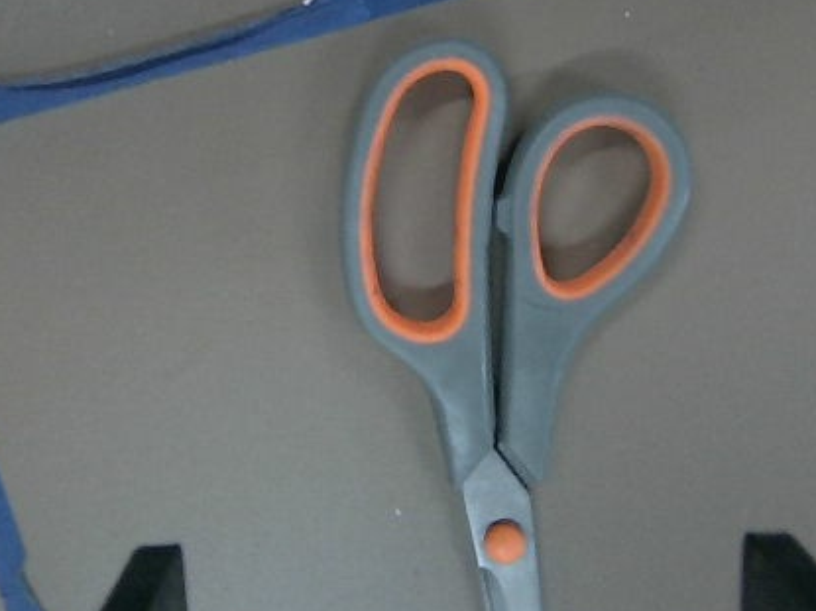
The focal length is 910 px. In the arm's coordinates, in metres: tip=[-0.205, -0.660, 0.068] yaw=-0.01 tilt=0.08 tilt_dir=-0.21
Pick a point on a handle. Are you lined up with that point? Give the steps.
Handle: at (445, 348)
Where the gripper would land: (422, 439)
Offset right in the picture ≈ 0.005 m
Offset up in the picture ≈ 0.025 m
Picture right, in the arm's axes = (cos(yaw), sin(yaw)) = (cos(-0.01), sin(-0.01)) = (1.000, -0.010)
Picture up, in the arm's axes = (-sin(yaw), cos(yaw)) = (0.010, 1.000)
Move = offset right · picture right + offset up · picture up = 0.005 · (1.000, -0.010) + 0.025 · (0.010, 1.000) = (0.005, 0.025) m
Target = tip + move = (-0.205, -0.660) + (0.005, 0.025) = (-0.200, -0.635) m
Length of the move = √(0.005² + 0.025²) = 0.025 m
Lined up (within 0.02 m)? 0.025 ≥ 0.02, so no
